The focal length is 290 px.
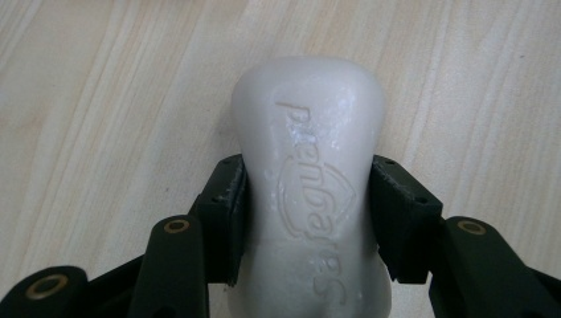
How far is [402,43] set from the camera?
12.5cm

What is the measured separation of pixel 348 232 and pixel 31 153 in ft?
0.456

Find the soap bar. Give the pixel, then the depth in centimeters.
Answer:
[310, 166], 7.5 centimeters

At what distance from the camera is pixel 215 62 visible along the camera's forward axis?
127 millimetres

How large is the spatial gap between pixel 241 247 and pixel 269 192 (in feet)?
0.057

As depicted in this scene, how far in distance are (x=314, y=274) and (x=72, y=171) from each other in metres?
0.115

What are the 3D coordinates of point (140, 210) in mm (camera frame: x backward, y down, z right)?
(-121, 21, -59)

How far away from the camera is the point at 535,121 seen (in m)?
0.120

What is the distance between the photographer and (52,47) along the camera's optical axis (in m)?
0.131

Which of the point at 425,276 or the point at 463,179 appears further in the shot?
the point at 463,179

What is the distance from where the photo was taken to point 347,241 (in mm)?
73

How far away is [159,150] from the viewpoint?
0.124 m

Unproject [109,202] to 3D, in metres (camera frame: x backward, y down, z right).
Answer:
(-0.122, 0.018, -0.073)

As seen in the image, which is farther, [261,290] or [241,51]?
[241,51]

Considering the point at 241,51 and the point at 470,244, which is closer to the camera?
the point at 470,244

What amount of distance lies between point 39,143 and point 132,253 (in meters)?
0.065

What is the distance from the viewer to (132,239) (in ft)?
0.392

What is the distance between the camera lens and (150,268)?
0.054 metres
